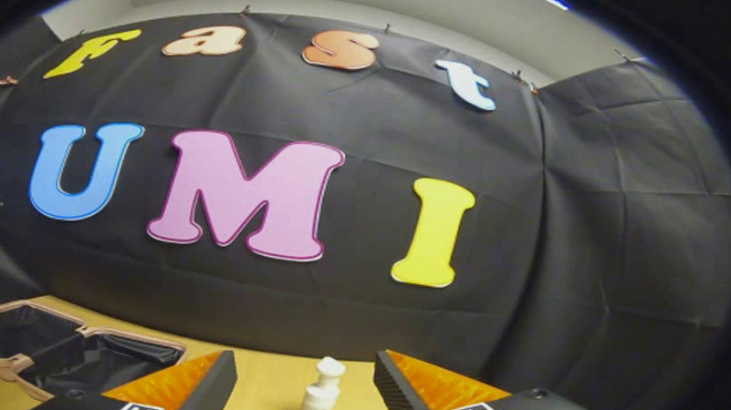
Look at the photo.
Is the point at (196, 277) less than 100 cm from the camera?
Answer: yes
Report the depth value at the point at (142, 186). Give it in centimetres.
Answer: about 43.7 cm
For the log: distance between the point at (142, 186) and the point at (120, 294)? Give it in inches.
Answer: about 12.0 in
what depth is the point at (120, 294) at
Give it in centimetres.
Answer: about 41.4 cm
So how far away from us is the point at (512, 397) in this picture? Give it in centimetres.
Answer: about 6.4 cm
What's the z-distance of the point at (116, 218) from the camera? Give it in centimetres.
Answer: about 41.3 cm
